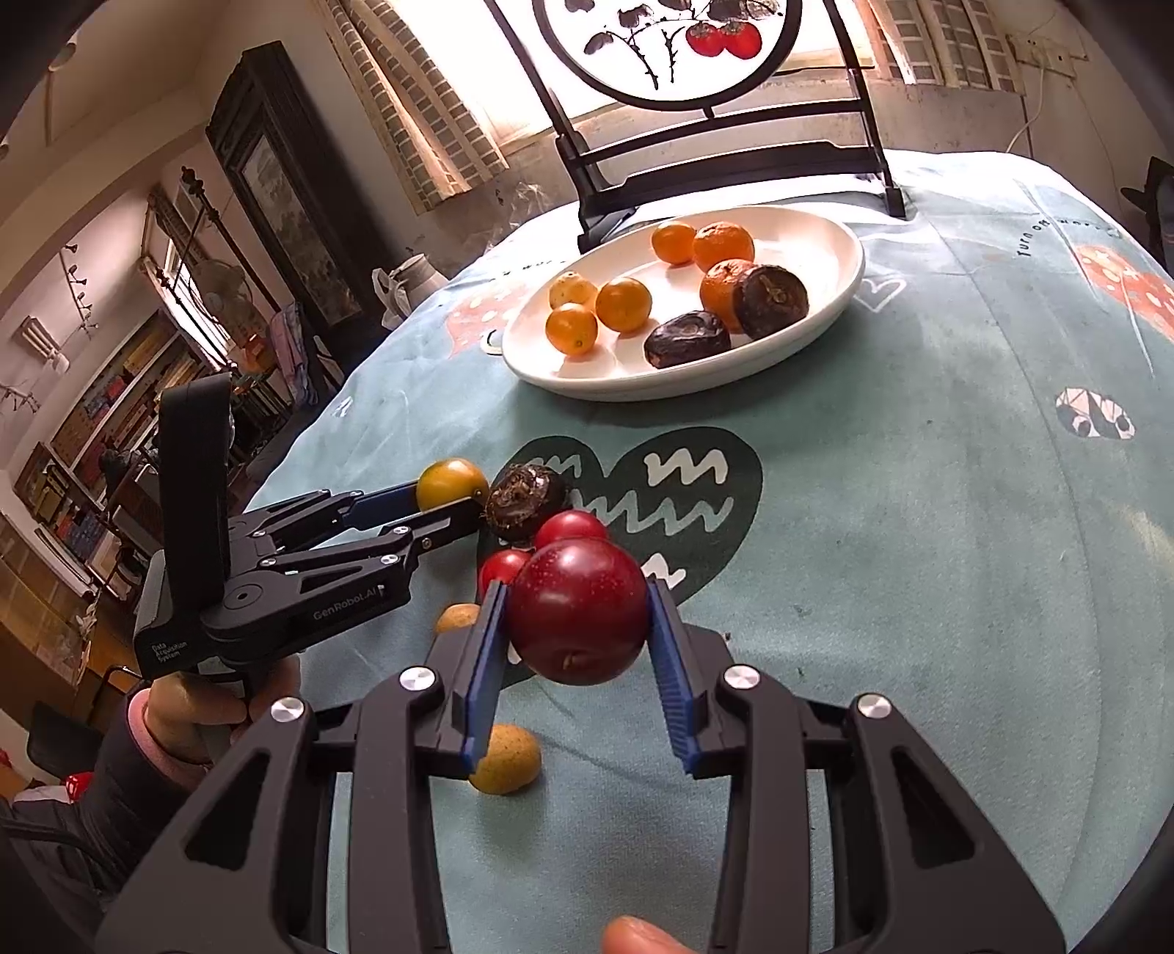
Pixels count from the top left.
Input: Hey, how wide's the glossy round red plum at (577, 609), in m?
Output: 0.035 m.
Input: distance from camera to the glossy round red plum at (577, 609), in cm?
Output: 10.2 cm.
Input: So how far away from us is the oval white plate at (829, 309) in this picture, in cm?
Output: 18.0 cm.
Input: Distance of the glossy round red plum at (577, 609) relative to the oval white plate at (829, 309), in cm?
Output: 17.9 cm.
